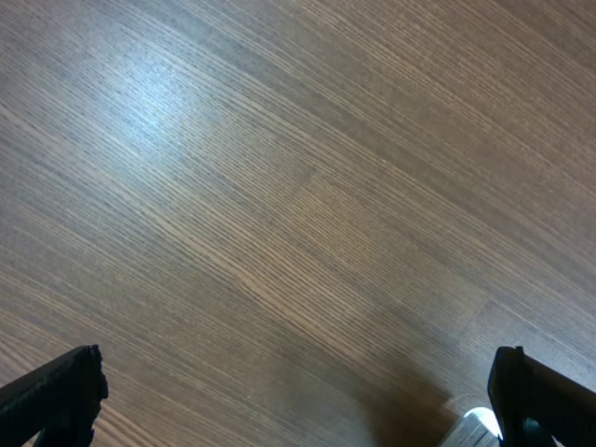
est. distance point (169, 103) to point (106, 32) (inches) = 2.5
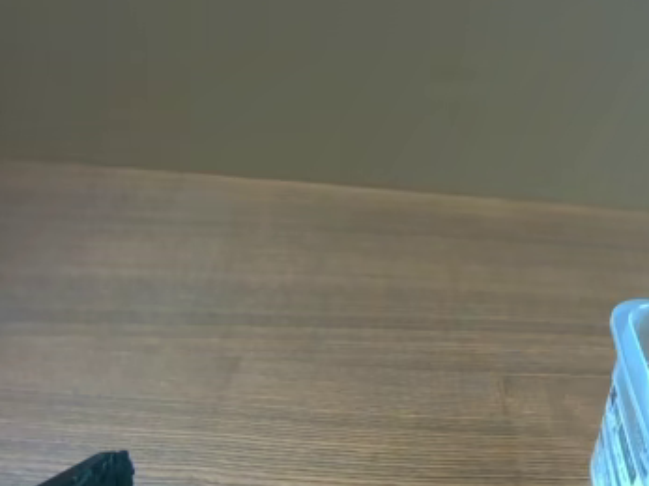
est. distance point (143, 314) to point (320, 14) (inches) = 11.7
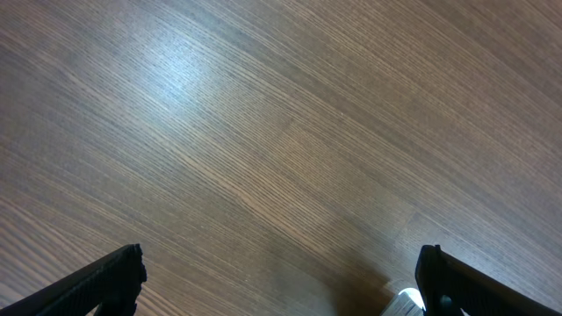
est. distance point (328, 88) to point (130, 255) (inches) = 9.7
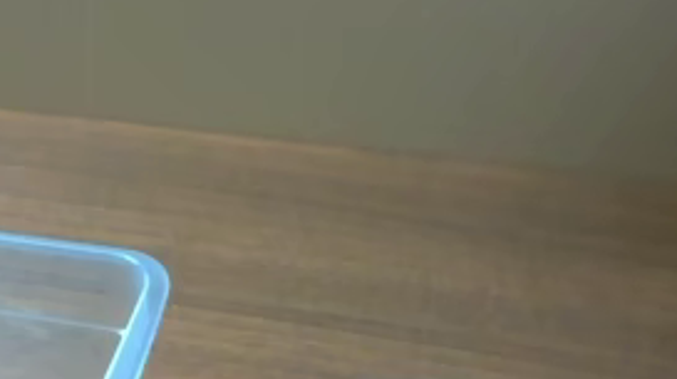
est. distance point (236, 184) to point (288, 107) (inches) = 3.6
